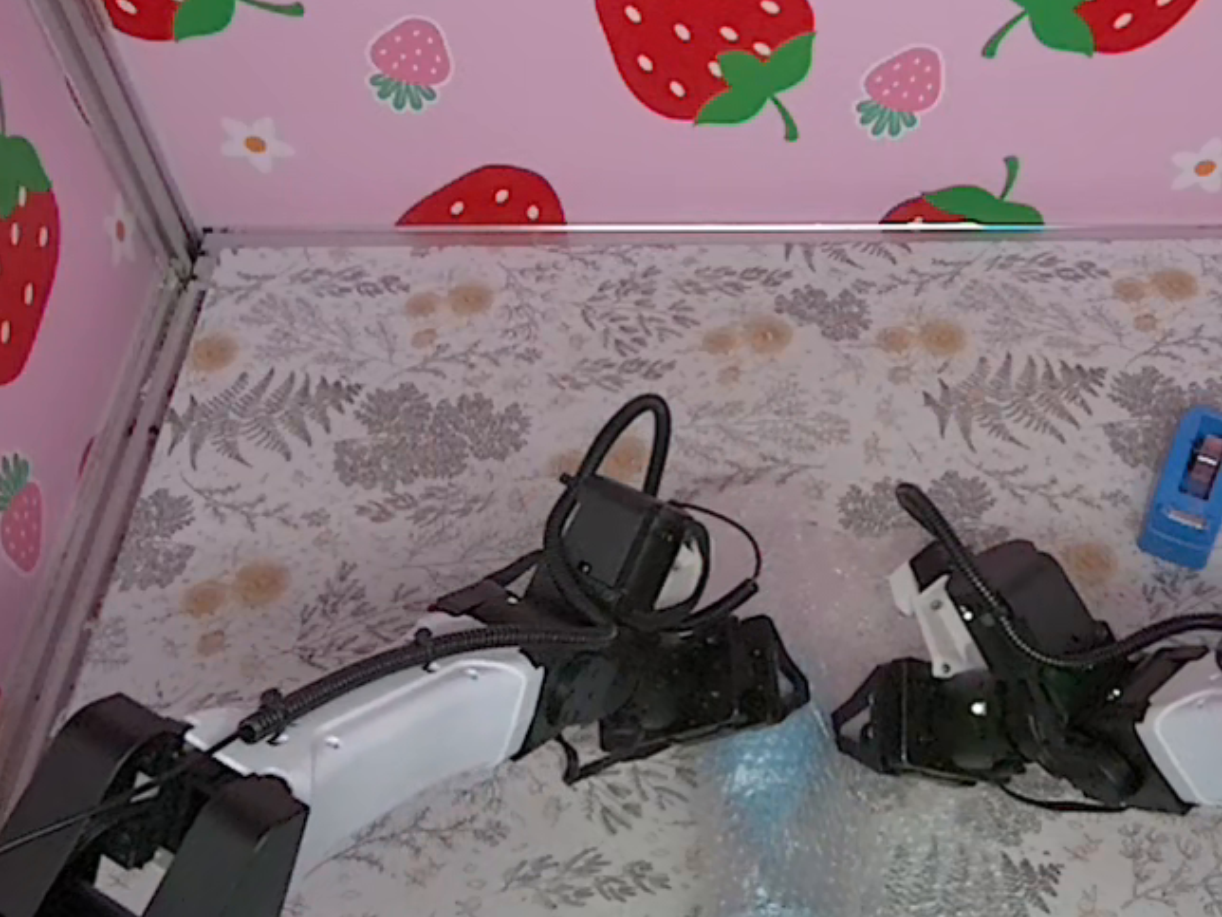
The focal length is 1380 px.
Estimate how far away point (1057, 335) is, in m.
1.171
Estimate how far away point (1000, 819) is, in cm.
90.4
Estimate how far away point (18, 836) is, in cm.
47.1
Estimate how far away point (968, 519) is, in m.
1.052
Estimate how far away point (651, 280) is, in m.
1.215
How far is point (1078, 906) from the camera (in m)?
0.871
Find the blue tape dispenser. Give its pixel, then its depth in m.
(1198, 485), 1.028 m
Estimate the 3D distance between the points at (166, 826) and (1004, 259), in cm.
89.0
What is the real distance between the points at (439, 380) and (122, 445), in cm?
27.0
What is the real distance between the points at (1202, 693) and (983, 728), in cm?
17.5
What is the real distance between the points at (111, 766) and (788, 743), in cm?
45.9
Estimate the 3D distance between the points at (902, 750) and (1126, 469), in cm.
36.8
